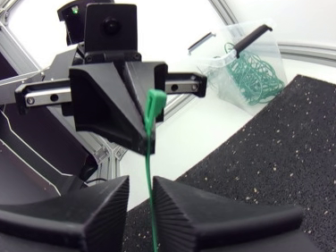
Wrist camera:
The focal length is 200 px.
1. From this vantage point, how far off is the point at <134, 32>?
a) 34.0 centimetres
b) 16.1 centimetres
b) 16.1 centimetres
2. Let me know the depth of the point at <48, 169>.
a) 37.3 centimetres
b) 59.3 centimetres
a) 37.3 centimetres
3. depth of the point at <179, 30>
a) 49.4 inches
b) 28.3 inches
b) 28.3 inches
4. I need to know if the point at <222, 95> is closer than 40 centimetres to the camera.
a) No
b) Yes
a) No
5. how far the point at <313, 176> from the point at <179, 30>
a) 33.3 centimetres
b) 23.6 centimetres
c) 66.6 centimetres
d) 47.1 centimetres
c) 66.6 centimetres
